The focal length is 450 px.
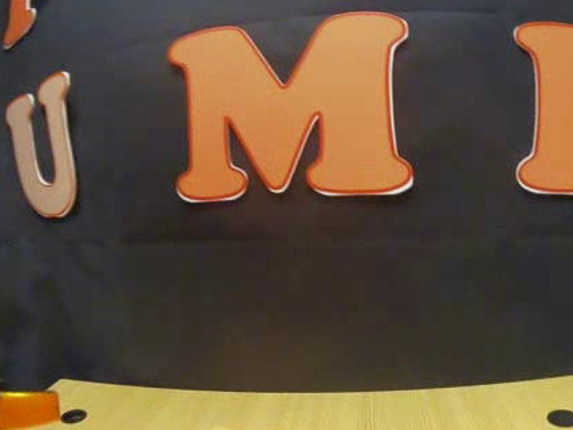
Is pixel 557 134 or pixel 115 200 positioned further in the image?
pixel 115 200

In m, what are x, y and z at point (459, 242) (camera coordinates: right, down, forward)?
(0.251, 0.042, 0.601)

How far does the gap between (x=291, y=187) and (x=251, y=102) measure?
15.3 centimetres

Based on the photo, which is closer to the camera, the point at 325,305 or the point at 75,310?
the point at 325,305

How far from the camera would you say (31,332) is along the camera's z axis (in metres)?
0.776

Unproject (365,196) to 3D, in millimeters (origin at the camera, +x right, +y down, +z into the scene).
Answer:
(111, -31, 615)

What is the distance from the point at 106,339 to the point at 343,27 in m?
0.724

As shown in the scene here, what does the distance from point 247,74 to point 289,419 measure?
0.588m

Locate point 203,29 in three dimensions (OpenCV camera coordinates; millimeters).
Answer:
(-139, -334, 625)

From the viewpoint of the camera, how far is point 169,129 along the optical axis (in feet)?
2.138

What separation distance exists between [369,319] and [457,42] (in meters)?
0.496

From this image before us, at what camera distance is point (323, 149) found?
2.000 feet

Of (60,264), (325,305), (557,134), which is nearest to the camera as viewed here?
(557,134)

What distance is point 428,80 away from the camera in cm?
56.9

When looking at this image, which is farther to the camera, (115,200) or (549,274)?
(115,200)

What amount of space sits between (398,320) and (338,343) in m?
0.106

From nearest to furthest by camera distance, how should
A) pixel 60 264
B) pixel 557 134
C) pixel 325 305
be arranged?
1. pixel 557 134
2. pixel 325 305
3. pixel 60 264

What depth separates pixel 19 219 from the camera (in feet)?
2.439

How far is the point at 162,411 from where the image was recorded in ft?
2.116

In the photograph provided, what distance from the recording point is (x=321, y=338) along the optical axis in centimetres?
66.9

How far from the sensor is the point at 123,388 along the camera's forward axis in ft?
2.431

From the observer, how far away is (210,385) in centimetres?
72.4

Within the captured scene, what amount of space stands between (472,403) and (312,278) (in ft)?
1.122
